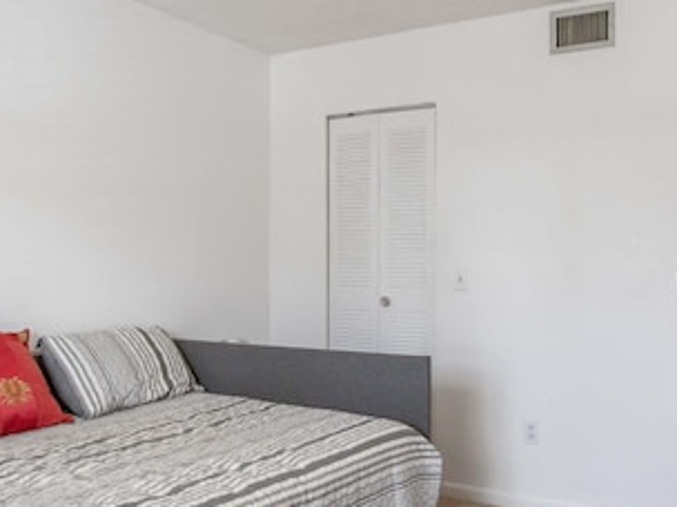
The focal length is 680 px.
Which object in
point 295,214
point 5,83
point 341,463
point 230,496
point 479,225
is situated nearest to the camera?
point 230,496

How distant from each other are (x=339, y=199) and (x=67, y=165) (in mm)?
1459

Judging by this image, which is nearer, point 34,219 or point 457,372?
point 34,219

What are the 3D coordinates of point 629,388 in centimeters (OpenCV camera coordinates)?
(132, 61, 296)

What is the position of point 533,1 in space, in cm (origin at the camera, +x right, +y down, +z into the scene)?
(92, -118, 312)

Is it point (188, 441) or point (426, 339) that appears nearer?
point (188, 441)

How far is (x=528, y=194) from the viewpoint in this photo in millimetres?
3225

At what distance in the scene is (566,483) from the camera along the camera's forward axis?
3.11 metres

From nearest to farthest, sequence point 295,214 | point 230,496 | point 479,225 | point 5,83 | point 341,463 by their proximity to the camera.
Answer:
point 230,496 < point 341,463 < point 5,83 < point 479,225 < point 295,214

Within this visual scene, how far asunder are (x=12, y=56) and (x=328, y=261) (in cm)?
186

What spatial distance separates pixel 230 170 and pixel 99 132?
860 millimetres

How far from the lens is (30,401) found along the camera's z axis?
7.93 ft

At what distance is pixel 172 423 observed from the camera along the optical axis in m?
2.46

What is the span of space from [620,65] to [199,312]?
240 cm

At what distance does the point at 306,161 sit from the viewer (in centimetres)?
399

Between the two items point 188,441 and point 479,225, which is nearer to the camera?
point 188,441

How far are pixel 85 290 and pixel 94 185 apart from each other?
46 cm

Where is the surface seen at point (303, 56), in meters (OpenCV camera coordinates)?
(-0.19, -1.15, 4.00)

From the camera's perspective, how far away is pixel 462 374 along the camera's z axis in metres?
3.43

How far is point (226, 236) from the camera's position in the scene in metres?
3.80

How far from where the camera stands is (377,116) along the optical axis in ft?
12.3

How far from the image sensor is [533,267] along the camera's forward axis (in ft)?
10.5

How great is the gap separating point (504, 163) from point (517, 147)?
0.10 m
